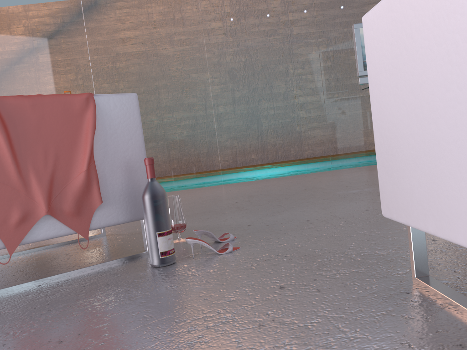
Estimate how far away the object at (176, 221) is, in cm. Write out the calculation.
Opposite edges: (174, 195), (181, 242)
Actual size ~ 23.9 cm
Size in pixels = sqrt((181 - 174)**2 + (242 - 195)**2) = 48 px
Focal length ~ 400 px
Depth = focal length * actual size / size in pixels = 400 * 23.9 / 48 = 199.2 cm
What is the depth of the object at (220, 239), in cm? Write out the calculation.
Opposite edges: (194, 232), (236, 237)
Actual size ~ 20.0 cm
Size in pixels = sqrt((236 - 194)**2 + (237 - 232)**2) = 42 px
Depth = focal length * actual size / size in pixels = 400 * 20.0 / 42 = 190.5 cm
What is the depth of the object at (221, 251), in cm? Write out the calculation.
Opposite edges: (190, 246), (240, 247)
Actual size ~ 20.6 cm
Size in pixels = sqrt((240 - 190)**2 + (247 - 246)**2) = 50 px
Depth = focal length * actual size / size in pixels = 400 * 20.6 / 50 = 164.8 cm
